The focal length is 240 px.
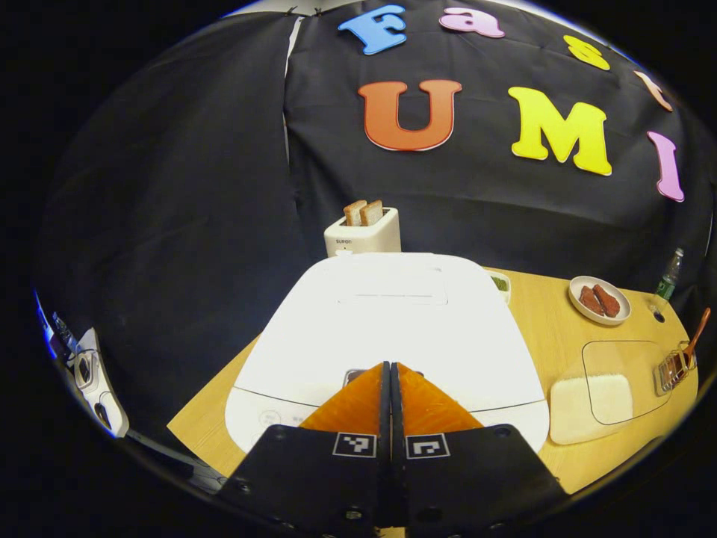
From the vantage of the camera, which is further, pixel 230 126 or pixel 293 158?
pixel 293 158

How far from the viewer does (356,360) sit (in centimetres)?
16.6

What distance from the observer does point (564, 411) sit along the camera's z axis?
0.590 feet

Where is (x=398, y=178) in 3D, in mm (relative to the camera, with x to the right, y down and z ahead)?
(116, -326, 696)

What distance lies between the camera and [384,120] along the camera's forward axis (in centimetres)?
63.0

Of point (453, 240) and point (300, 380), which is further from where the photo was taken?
point (453, 240)

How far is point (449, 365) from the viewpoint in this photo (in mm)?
148

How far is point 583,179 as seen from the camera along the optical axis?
42.3cm

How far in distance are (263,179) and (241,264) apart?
1.104ft

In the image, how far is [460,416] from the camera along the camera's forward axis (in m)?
0.08

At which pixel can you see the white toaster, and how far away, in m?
[362, 237], 0.484 m

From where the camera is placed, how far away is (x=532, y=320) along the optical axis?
39.4cm

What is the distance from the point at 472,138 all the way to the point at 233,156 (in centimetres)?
74.6

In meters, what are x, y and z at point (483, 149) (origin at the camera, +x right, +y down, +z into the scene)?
(0.347, -0.408, 0.546)

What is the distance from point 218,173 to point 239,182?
8.8 cm

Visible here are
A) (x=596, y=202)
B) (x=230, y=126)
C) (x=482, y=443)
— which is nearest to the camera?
(x=482, y=443)

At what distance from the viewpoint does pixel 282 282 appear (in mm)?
907

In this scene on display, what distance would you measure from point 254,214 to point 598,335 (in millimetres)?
1046
